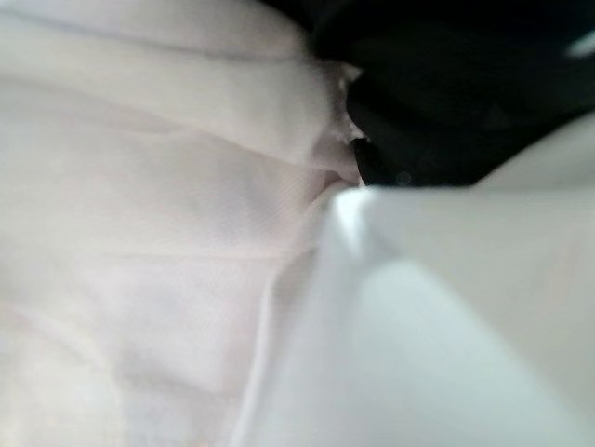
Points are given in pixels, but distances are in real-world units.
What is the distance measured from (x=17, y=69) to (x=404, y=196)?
12.1 cm

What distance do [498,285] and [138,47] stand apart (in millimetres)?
115

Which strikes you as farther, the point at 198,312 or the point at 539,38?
the point at 198,312

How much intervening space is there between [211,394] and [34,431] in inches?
2.62

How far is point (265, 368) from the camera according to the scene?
0.324 feet

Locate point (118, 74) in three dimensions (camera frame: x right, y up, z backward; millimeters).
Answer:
(-54, 48, -85)

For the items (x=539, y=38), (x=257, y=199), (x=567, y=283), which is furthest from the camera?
(x=257, y=199)

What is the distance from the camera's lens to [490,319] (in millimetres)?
73

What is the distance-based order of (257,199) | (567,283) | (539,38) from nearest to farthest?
1. (539,38)
2. (567,283)
3. (257,199)

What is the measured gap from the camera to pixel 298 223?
0.09 m

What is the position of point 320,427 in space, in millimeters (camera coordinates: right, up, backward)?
(4, -54, -86)

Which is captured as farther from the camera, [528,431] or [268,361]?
[268,361]

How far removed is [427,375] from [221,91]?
0.307 ft

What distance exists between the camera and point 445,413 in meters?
0.07

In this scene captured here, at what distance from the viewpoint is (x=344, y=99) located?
7.9 centimetres

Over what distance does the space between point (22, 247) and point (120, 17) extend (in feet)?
0.27

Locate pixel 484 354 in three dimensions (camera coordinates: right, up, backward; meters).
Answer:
(0.043, -0.028, -0.072)

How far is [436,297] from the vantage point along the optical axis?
0.245ft

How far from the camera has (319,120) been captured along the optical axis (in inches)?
3.23

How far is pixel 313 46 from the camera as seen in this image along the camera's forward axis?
0.07 metres

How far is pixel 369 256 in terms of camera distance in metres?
0.08

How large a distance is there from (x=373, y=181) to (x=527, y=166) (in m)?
0.03
